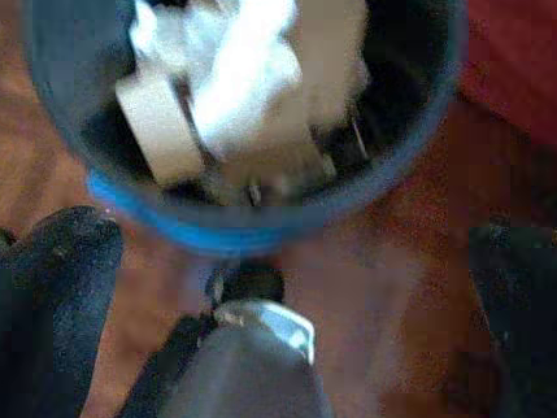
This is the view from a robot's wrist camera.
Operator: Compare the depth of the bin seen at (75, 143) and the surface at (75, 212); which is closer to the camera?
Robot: the surface at (75, 212)
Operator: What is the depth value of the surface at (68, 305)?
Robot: approximately 3.0 inches
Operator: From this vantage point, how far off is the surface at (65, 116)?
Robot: approximately 13.8 inches
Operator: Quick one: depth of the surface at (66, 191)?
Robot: approximately 24.3 inches
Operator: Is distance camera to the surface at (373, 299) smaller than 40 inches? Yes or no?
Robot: yes
